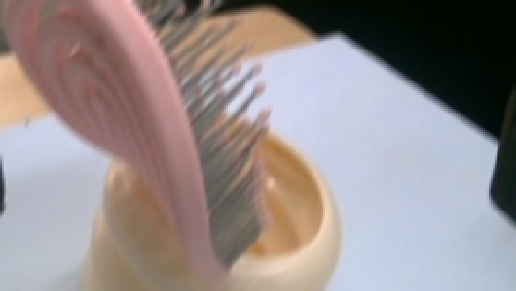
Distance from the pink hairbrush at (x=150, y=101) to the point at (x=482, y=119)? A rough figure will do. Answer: About 1.19 m
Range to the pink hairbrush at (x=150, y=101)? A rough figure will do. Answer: About 0.09 m
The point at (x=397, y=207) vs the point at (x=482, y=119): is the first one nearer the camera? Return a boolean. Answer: True
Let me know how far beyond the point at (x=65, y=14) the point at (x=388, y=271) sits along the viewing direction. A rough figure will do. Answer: About 0.25 m
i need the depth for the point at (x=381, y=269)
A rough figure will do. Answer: About 0.35 m
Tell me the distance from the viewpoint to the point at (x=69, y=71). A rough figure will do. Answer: About 0.11 m
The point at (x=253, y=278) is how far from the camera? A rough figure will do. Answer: About 0.18 m
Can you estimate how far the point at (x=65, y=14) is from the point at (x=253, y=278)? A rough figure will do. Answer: About 0.12 m
